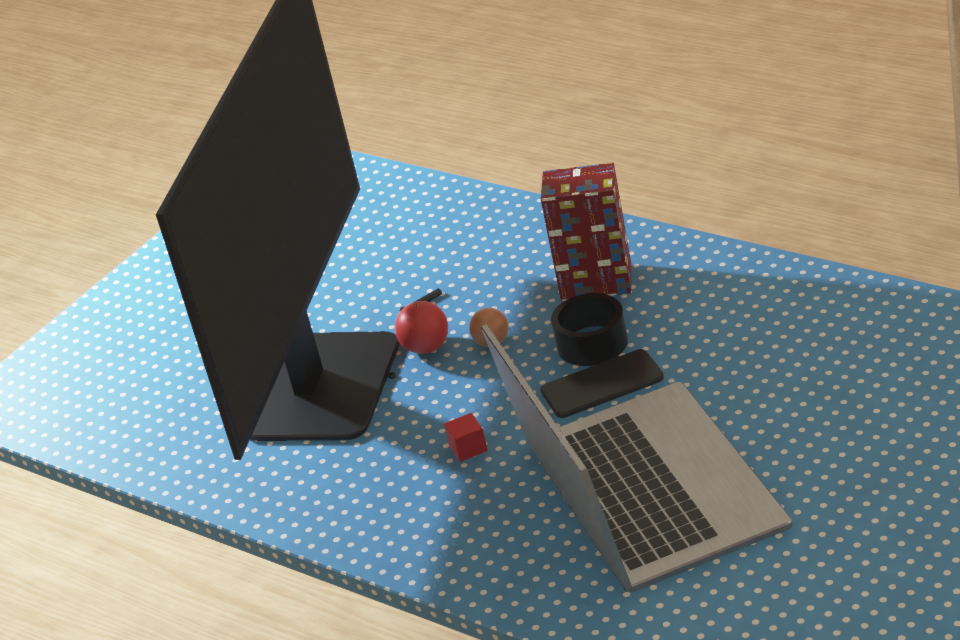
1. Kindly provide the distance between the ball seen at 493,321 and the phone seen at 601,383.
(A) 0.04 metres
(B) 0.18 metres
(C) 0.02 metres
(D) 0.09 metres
(B)
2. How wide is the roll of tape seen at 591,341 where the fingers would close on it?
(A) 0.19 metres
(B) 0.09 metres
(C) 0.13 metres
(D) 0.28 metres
(B)
